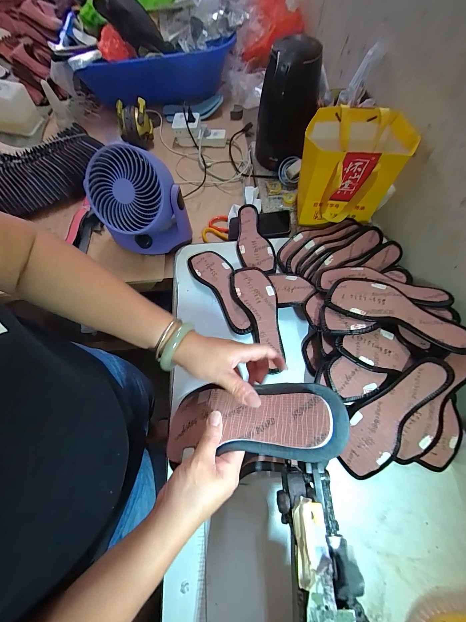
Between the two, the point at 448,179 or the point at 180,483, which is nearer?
the point at 180,483

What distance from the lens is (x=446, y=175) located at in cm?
46.2

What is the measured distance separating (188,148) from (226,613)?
42.88 inches

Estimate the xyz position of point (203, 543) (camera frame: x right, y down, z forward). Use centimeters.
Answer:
(-4.5, 35.7, 38.1)

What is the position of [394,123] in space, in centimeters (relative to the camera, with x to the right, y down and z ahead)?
(35.7, -41.4, 54.9)

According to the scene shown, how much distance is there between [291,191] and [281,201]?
0.055m

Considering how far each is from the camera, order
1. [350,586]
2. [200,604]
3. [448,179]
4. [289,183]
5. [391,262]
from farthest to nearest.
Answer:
[289,183]
[391,262]
[448,179]
[200,604]
[350,586]

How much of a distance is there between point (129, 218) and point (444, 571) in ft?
2.659

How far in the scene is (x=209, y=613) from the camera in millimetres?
350

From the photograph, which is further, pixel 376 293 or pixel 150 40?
pixel 150 40

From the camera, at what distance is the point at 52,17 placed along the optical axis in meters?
0.861

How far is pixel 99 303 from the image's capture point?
30.2 cm

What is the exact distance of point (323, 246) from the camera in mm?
543

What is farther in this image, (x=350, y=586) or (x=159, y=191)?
(x=159, y=191)

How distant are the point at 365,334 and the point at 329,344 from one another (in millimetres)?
62

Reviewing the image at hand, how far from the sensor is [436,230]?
49.0 centimetres

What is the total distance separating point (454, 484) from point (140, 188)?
2.535 feet

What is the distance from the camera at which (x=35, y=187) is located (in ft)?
2.334

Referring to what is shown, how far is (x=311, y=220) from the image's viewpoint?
0.643m

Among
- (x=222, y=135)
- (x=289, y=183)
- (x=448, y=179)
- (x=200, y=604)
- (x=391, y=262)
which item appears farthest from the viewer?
(x=222, y=135)

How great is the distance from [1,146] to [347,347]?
3.796 feet

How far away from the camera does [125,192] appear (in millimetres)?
524

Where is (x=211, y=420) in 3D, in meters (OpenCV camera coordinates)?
(-0.025, 0.128, 0.290)
